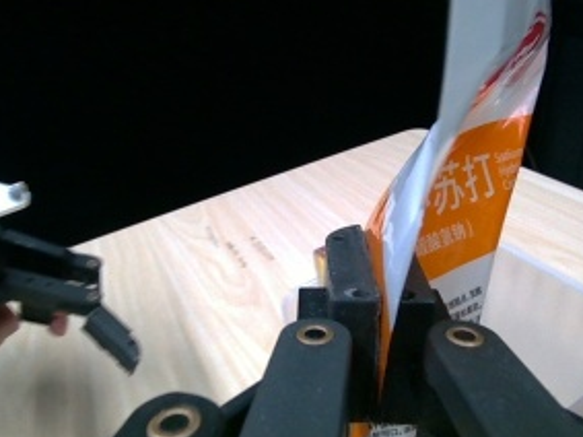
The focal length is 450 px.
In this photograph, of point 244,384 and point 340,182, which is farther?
point 340,182

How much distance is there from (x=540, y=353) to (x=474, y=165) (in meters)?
0.21

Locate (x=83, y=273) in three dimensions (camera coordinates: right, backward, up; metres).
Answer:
(-0.121, -0.268, -0.032)

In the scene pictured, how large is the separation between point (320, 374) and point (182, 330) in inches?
12.75

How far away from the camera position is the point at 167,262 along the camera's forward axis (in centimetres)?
45.1

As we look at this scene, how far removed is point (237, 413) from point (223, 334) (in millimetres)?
300

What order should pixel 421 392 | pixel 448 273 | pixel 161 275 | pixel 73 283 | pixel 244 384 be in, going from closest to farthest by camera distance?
pixel 421 392, pixel 448 273, pixel 73 283, pixel 244 384, pixel 161 275

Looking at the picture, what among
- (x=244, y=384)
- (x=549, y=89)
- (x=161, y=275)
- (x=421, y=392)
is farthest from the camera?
(x=549, y=89)

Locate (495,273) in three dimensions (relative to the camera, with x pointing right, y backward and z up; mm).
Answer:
(122, -259, -33)

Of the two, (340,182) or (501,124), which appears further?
(340,182)

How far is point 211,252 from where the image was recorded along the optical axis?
1.490 feet

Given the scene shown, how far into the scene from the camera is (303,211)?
0.49 meters

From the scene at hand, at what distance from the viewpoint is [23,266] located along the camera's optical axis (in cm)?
25.9

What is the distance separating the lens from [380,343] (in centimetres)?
7.8

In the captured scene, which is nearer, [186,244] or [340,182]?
[186,244]

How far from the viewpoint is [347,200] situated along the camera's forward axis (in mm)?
496

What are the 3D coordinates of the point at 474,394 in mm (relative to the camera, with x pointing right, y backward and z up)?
(24, -57, -23)

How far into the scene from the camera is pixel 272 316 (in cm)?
36.0

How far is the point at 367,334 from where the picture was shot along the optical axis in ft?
0.26

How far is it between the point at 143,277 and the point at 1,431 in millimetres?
164

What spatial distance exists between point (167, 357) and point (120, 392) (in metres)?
0.04

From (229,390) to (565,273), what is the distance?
0.28m

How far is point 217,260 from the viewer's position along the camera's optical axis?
43.8cm
